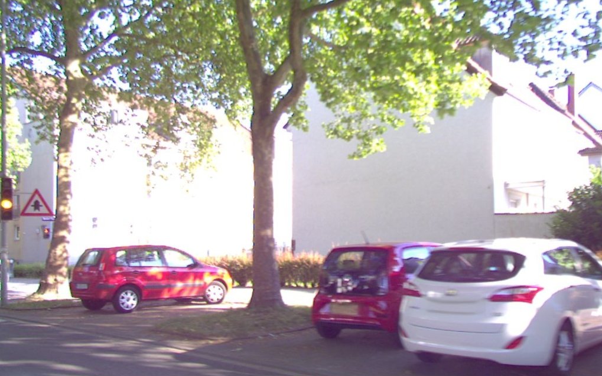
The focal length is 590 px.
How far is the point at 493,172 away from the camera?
21533 mm

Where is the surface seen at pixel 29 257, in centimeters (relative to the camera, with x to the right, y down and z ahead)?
(-1923, 491, 4323)

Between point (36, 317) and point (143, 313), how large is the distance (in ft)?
7.25

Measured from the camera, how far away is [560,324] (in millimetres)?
5722

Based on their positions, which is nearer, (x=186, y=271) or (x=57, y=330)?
(x=57, y=330)

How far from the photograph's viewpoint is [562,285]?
5978 mm

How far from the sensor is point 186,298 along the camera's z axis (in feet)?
47.7

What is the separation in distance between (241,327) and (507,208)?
52.1 feet

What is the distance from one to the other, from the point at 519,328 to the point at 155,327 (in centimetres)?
733

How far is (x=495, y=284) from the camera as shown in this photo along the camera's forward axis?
18.7ft

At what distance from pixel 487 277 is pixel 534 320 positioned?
102 cm

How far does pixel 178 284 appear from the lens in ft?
47.0

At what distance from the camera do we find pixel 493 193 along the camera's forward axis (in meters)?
21.5

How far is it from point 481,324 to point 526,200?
780 inches

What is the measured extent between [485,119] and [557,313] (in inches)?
673

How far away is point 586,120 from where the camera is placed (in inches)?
1785

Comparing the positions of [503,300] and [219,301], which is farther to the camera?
[219,301]

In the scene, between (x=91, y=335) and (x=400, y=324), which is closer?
(x=400, y=324)

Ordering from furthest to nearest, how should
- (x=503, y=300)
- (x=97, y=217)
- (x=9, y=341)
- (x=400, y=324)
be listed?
(x=97, y=217) → (x=9, y=341) → (x=400, y=324) → (x=503, y=300)

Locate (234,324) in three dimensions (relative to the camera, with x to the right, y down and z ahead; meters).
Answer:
(-1.08, 2.19, 9.66)

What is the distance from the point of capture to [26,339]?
10.1 metres

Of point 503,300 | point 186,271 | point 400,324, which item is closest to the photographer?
point 503,300

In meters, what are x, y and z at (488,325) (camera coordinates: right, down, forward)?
(1.85, 1.32, 5.60)
